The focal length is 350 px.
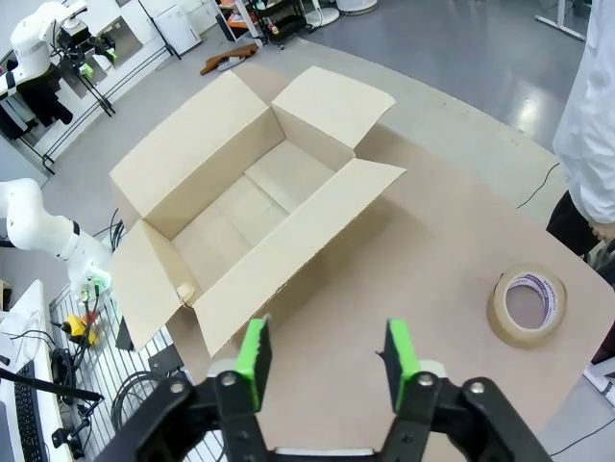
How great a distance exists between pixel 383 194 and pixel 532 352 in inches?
13.82

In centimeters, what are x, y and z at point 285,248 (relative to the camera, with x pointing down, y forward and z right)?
(1.0, 45.6, -1.8)

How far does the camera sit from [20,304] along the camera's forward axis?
1000 millimetres

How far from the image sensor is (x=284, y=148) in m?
0.733

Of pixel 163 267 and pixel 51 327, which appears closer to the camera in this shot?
pixel 163 267

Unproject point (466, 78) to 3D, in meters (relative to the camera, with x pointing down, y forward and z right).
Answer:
(-0.933, 1.701, 0.961)

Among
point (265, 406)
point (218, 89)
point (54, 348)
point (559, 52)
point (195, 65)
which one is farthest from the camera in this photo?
point (195, 65)

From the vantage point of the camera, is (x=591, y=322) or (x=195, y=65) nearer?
(x=591, y=322)

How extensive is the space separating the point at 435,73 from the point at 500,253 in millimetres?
1772

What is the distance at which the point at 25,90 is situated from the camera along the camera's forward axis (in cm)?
259.1

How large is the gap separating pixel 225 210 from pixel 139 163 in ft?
0.672

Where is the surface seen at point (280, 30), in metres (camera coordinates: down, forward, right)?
(-1.708, 2.486, -0.155)

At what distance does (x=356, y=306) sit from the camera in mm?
510

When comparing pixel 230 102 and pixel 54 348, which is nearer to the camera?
pixel 230 102

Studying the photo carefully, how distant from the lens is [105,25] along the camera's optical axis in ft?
9.202

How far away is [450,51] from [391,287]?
203.0 cm

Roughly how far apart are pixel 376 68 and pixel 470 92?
2.174ft

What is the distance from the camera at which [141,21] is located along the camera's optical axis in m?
3.062

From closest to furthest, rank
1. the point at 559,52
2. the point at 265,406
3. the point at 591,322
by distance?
the point at 591,322
the point at 265,406
the point at 559,52

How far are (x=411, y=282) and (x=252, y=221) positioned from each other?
0.331 metres

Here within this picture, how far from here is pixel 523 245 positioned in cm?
44.5

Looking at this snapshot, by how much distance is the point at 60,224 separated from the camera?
732mm

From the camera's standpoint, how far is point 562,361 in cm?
34.6
